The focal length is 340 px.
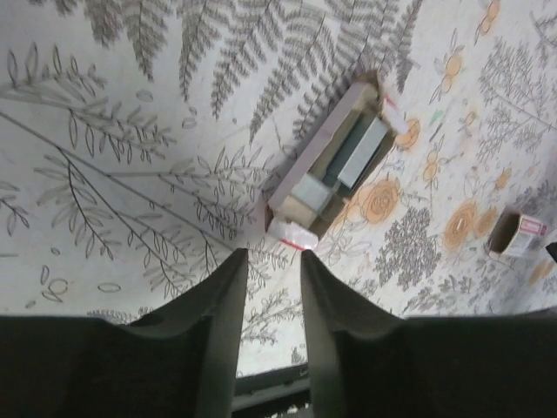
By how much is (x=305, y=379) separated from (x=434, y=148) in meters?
0.174

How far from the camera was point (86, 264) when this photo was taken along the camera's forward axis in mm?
119

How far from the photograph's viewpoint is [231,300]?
0.102 metres

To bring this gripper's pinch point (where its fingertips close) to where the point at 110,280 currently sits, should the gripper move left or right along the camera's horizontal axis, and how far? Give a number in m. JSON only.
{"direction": "left", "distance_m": 0.060}

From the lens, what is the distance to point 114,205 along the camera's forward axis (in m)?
0.116

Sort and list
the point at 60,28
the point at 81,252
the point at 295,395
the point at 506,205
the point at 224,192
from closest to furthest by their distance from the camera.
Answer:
the point at 60,28 → the point at 81,252 → the point at 224,192 → the point at 295,395 → the point at 506,205

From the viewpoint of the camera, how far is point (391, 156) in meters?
0.184

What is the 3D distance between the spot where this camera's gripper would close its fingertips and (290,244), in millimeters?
14

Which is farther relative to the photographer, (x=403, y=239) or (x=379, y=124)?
(x=403, y=239)

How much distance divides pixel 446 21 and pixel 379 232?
0.381 ft

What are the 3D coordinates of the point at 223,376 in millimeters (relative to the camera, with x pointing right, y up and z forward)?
(-15, -43, 88)

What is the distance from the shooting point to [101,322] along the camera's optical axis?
0.035m

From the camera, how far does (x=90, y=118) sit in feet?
0.336

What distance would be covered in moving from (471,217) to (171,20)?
0.253 meters

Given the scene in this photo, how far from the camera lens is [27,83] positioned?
0.091 meters

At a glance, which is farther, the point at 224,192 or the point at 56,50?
the point at 224,192

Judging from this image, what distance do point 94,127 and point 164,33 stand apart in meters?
0.036

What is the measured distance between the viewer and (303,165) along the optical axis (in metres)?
0.150

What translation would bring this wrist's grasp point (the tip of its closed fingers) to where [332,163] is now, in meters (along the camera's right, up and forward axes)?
(0.027, 0.041, 0.003)

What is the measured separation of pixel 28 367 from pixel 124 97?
9.3 cm

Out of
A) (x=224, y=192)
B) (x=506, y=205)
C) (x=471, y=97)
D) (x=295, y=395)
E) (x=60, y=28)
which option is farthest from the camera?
(x=506, y=205)

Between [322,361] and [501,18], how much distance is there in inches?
8.42

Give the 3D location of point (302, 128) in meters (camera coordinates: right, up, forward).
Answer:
(0.009, 0.037, 0.146)

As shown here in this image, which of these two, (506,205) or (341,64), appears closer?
(341,64)

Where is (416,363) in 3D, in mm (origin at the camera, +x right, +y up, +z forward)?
(14, -15, 35)

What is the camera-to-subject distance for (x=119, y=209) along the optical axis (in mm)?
118

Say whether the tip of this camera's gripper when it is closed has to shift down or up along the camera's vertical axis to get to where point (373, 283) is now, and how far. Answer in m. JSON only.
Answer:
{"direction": "down", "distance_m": 0.028}
